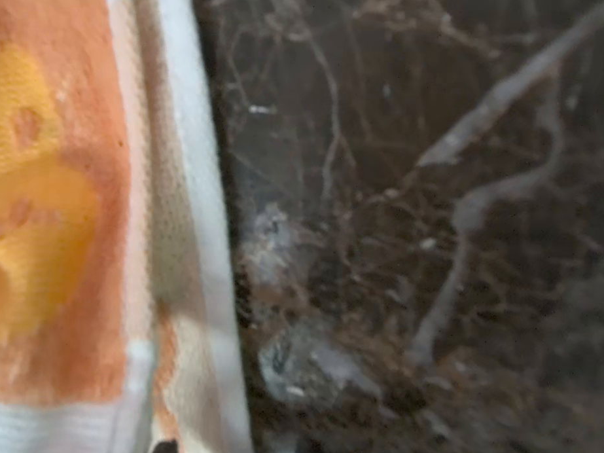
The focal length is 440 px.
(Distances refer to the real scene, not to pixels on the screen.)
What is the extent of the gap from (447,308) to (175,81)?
0.062 metres

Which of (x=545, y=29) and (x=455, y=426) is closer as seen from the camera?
(x=545, y=29)

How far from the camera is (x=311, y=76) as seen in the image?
0.250 ft

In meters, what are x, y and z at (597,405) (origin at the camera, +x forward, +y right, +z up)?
(0.083, 0.048, -0.028)

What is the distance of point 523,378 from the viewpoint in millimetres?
84

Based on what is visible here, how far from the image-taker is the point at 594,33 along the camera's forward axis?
6.7cm

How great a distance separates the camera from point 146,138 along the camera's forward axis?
0.260 ft

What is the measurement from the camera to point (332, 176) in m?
0.080

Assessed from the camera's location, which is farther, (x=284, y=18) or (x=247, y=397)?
(x=247, y=397)

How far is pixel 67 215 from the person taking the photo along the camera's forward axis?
0.269 ft

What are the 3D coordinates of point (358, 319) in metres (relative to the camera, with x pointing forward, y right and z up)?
(0.087, 0.010, -0.017)

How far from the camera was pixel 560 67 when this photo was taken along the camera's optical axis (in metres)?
0.069

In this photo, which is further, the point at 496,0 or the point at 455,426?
the point at 455,426

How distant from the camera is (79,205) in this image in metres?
0.082

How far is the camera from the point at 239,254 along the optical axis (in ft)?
0.291

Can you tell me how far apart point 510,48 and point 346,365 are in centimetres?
5.9

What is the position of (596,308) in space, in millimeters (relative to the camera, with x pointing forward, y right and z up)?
(78, 46, -12)

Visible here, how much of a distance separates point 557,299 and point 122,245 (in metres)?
0.077

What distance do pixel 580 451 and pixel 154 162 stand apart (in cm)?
9.0
